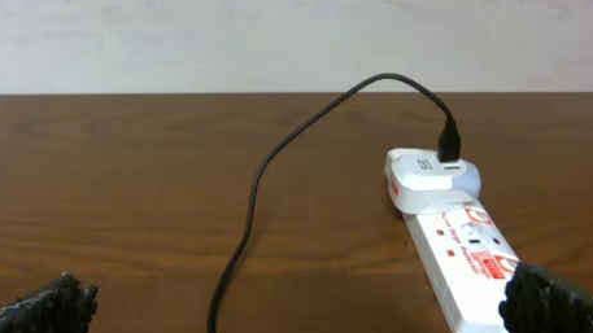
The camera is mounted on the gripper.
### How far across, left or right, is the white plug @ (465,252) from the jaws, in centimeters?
right 12.9

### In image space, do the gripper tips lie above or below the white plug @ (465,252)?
below

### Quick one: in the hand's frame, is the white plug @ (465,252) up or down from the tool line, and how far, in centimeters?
down 11.6

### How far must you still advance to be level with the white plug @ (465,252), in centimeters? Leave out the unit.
17.6

